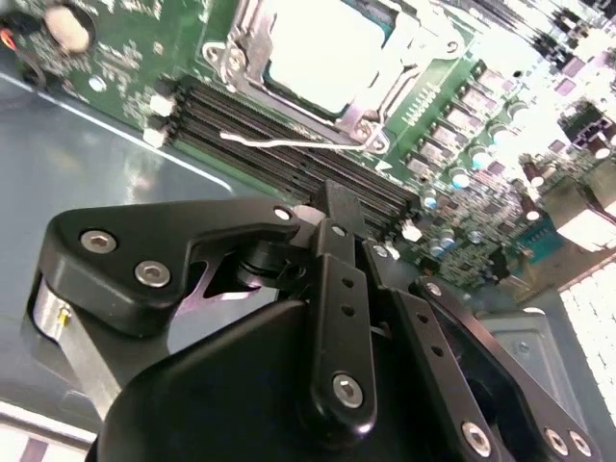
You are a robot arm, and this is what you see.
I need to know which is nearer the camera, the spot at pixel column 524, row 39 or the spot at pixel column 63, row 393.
Going with the spot at pixel column 63, row 393.
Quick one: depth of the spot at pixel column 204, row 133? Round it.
Around 21 centimeters.
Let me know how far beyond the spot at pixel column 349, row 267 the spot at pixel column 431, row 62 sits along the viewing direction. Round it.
Just about 7 centimeters.
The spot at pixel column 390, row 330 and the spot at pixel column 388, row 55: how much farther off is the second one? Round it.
My estimate is 7 centimeters.
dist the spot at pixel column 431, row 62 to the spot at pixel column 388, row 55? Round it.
Straight line: 2 centimeters.
